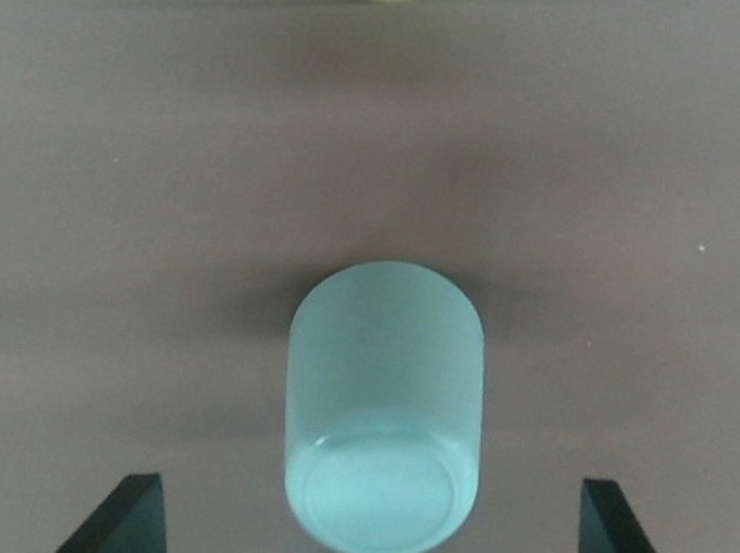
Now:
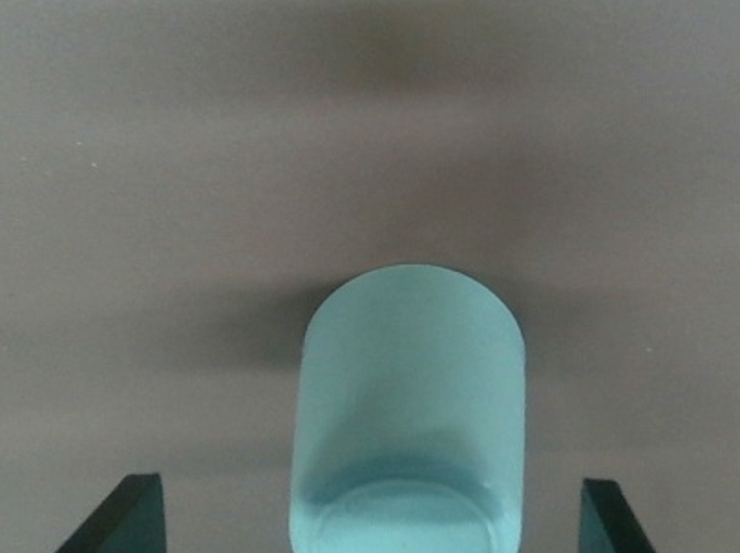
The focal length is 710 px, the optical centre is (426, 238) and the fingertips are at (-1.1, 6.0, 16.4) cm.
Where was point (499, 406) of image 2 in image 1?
[463, 384]
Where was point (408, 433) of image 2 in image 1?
[386, 403]
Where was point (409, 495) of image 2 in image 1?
[386, 453]
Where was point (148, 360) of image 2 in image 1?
[150, 334]
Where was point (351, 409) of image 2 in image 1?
[339, 382]
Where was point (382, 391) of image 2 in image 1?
[364, 369]
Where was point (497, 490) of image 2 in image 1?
[461, 449]
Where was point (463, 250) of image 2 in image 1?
[437, 251]
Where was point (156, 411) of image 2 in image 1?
[153, 381]
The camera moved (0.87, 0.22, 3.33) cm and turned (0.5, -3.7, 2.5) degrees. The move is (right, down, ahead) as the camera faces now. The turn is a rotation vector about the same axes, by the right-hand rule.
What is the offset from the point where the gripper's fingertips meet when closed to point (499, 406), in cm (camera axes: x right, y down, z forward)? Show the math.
Same point in image 1: (463, 384)
Lens distortion: small
Corrected for the turn = (463, 384) rotated by (-0.5, 3.7, -2.5) degrees = (516, 389)
Parallax in x = 516 − 499 = 17 px
Pixels from centre = 516 − 426 = 90 px
Depth = (focal length × move right − pixels from centre × move ahead) ÷ parallax = (710 × 0.87 − 90 × 3.33) ÷ 17 = (617.7 − 299.7) ÷ 17 = 318 ÷ 17 = 18.7 cm
Right of the camera = (x − centre x) × depth ÷ focal length = (499 − 426) × 18.7 ÷ 710 = 1.9 cm
Down from the camera = (y − centre y) × depth ÷ focal length = (406 − 238) × 18.7 ÷ 710 = 4.4 cm
From the fingertips = (right, down, depth) − fingertips = (1.9, 4.4, 18.7) − (-1.1, 6.0, 16.4) = (3.0, -1.6, 2.3) cm
Between the fingers? no
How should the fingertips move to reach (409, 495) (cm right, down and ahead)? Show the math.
Same point in image 1: (386, 453)
Lens distortion: small
Corrected for the turn = (386, 453) rotated by (-0.5, 3.7, -2.5) degrees = (441, 460)
Parallax in y = 460 − 495 = -35 px
Pixels from centre = 460 − 238 = 222 px
Depth = (focal length × move down − pixels from centre × move ahead) ÷ parallax = (710 × 0.22 − 222 × 3.33) ÷ (-35) = (156.2 − 739.26) ÷ (-35) = -583.06 ÷ (-35) = 16.7 cm
Right of the camera = (x − centre x) × depth ÷ focal length = (409 − 426) × 16.7 ÷ 710 = -0.4 cm
Down from the camera = (y − centre y) × depth ÷ focal length = (495 − 238) × 16.7 ÷ 710 = 6.0 cm
From the fingertips = (right, down, depth) − fingertips = (-0.4, 6.0, 16.7) − (-1.1, 6.0, 16.4) = (0.7, 0.0, 0.3) cm
Between the fingers? yes
